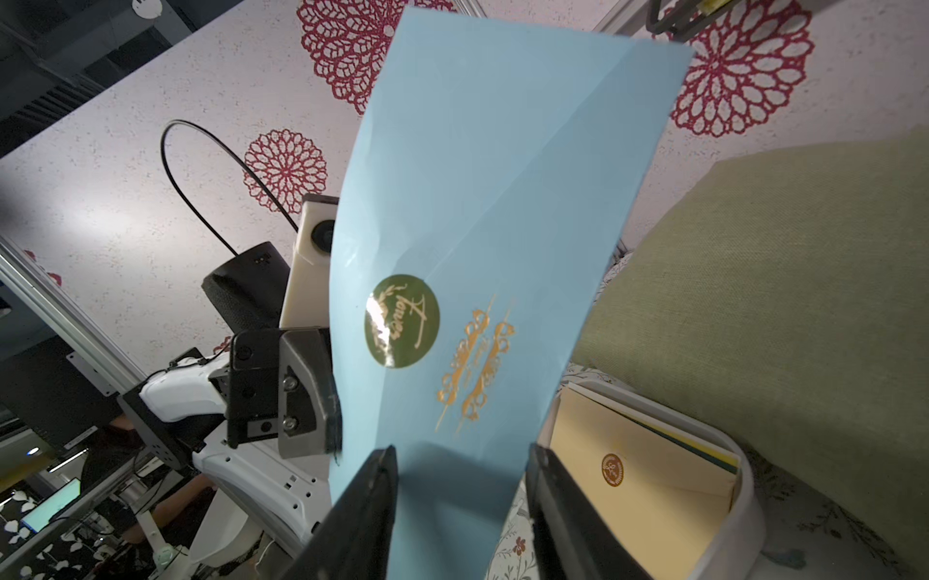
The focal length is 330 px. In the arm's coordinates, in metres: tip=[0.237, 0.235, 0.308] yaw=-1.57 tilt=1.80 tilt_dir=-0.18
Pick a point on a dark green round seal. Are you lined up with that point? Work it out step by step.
Dark green round seal: at (402, 322)
Going straight down, the gripper lands at: (462, 469)
Gap right in the image: about 0.006 m, after correcting for the viewing angle (in raw pixels, the point is left of the landing spot)
Gap up in the image: about 0.018 m
Image right, in the arm's axes = (cos(yaw), sin(yaw)) = (cos(-1.57), sin(-1.57)) = (0.001, -1.000)
Image up, in the arm's axes = (-sin(yaw), cos(yaw)) = (1.000, 0.001)
Move = gap right * image right + gap up * image up = 0.006 * (0.001, -1.000) + 0.018 * (1.000, 0.001) = (0.018, -0.006) m
Goal = tip + move = (0.237, 0.235) + (0.018, -0.006) = (0.255, 0.229) m
Length of the move = sqrt(0.018^2 + (-0.006)^2) = 0.019 m
Lined up (within 0.02 m)? 0.019 < 0.02, so yes
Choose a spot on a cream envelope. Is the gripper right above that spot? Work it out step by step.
Cream envelope: at (639, 482)
Going straight down, the gripper lands at: (462, 469)
Gap right in the image: about 0.038 m
Gap up in the image: about 0.200 m, after correcting for the viewing angle (in raw pixels, the point is below the landing spot)
Image right, in the arm's axes = (cos(yaw), sin(yaw)) = (cos(-1.57), sin(-1.57)) = (0.001, -1.000)
Image up, in the arm's axes = (-sin(yaw), cos(yaw)) = (1.000, 0.001)
Move = gap right * image right + gap up * image up = 0.038 * (0.001, -1.000) + 0.200 * (1.000, 0.001) = (0.200, -0.038) m
Goal = tip + move = (0.237, 0.235) + (0.200, -0.038) = (0.437, 0.197) m
Length of the move = sqrt(0.200^2 + (-0.038)^2) = 0.204 m
Lined up (within 0.02 m)? 0.204 >= 0.02, so no
